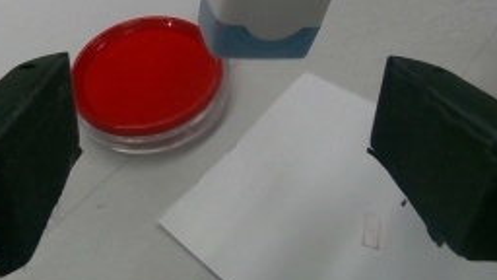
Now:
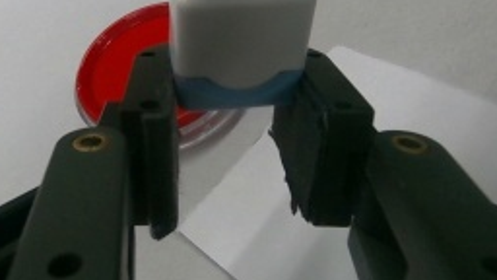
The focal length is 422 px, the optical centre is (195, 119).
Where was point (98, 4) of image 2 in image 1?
[89, 9]
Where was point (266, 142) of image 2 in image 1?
[241, 151]
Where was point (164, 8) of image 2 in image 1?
[158, 21]
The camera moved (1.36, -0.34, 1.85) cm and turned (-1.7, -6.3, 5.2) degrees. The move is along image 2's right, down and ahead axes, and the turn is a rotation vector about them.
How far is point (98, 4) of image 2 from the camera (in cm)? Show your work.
In image 1: (89, 9)
Lens distortion: small
Corrected for the turn = (89, 9) rotated by (1.7, 6.3, -5.2) degrees = (127, 6)
Disparity in x = 127 - 98 = 29 px
Pixels from centre = 127 - 195 = -68 px
Depth = (focal length · move right - pixels from centre · move ahead) / disparity = (422 · 1.36 - (-68) · 1.85) / 29 = (573.92 - (-125.8)) / 29 = 699.72 / 29 = 24.1 cm
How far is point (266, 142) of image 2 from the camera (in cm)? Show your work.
In image 1: (241, 151)
Lens distortion: small
Corrected for the turn = (241, 151) rotated by (1.7, 6.3, -5.2) degrees = (291, 132)
Disparity in x = 291 - 266 = 25 px
Pixels from centre = 291 - 195 = 96 px
Depth = (focal length · move right - pixels from centre · move ahead) / disparity = (422 · 1.36 - 96 · 1.85) / 25 = (573.92 - 177.6) / 25 = 396.32 / 25 = 15.9 cm
